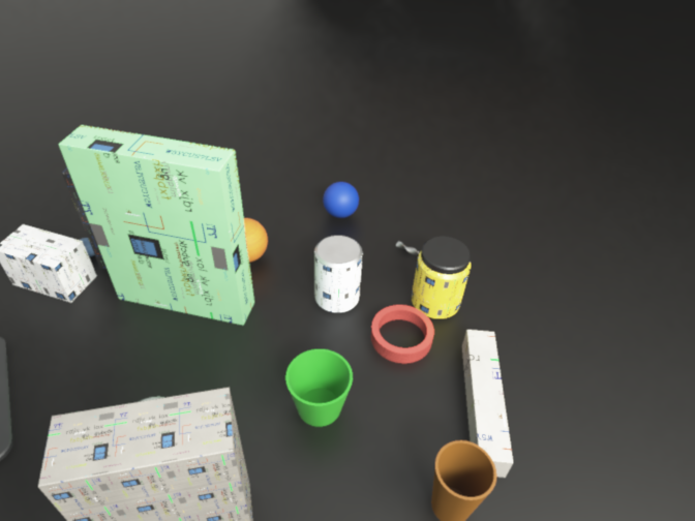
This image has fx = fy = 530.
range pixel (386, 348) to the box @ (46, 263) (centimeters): 53.9
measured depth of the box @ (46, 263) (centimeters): 81.8
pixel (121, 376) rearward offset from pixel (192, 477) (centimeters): 28.5
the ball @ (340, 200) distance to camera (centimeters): 100.2
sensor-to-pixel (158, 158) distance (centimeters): 65.8
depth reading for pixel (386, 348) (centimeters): 79.7
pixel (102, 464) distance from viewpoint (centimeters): 45.6
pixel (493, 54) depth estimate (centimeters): 165.2
